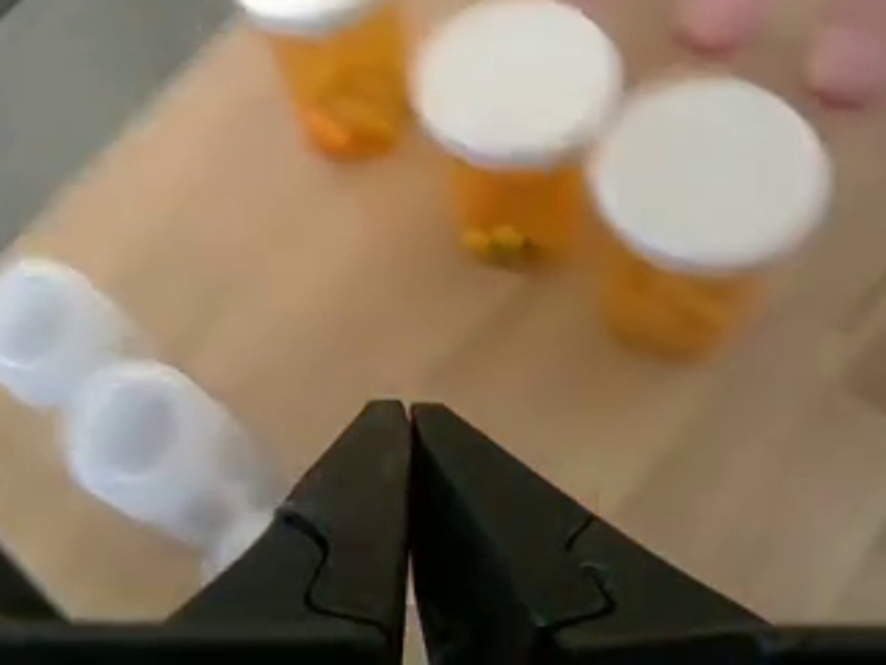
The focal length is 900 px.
How wide is the white cap seen at (710,164) where the fingers would close on it?

4.6 centimetres

